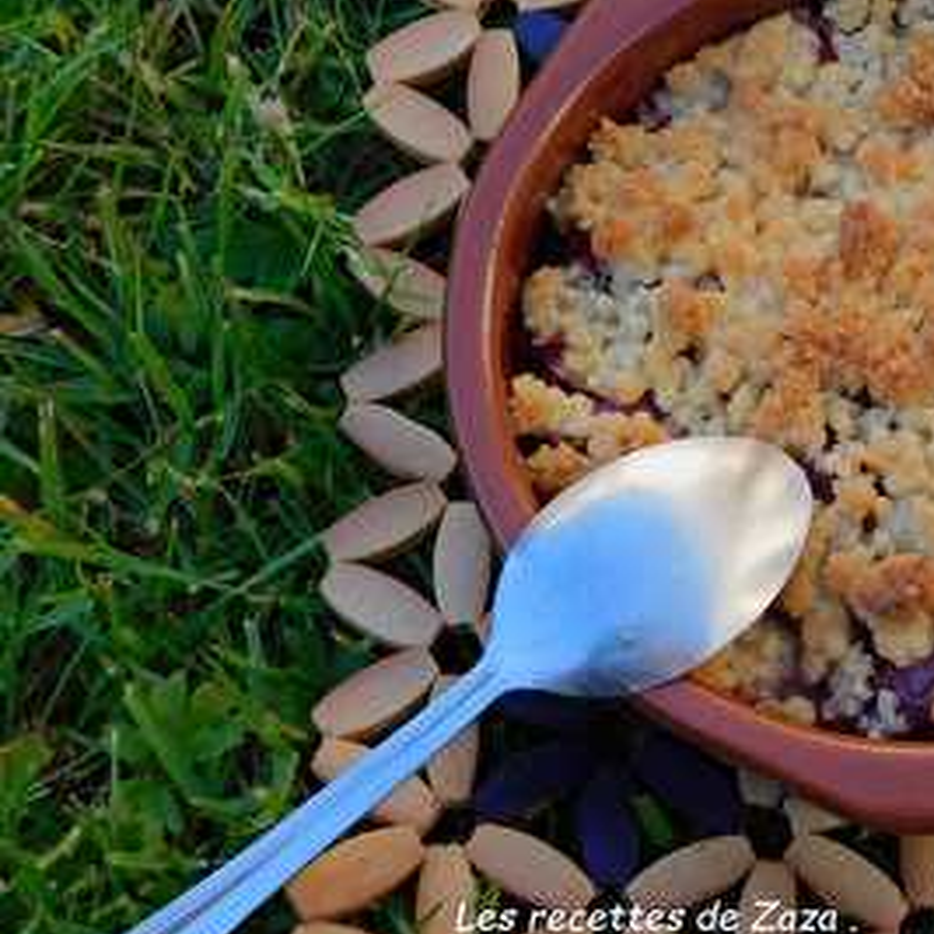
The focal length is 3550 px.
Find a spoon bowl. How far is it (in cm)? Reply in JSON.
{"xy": [648, 568], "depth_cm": 53.9}
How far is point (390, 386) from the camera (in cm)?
58.4
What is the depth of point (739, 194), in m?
0.57
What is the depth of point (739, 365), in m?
0.56
